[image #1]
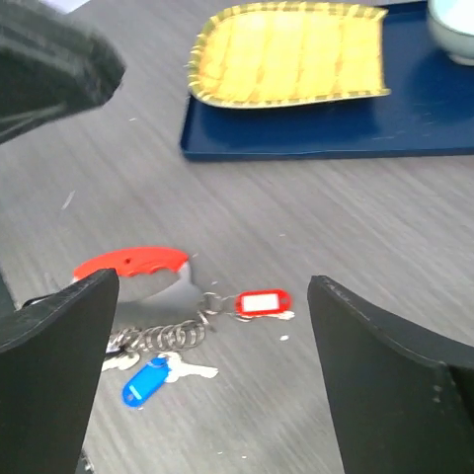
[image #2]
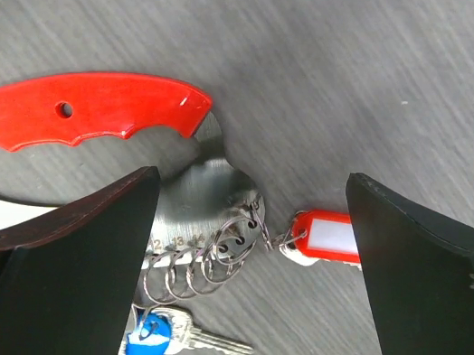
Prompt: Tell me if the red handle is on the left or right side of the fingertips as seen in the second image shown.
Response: left

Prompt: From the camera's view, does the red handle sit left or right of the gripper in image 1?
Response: left

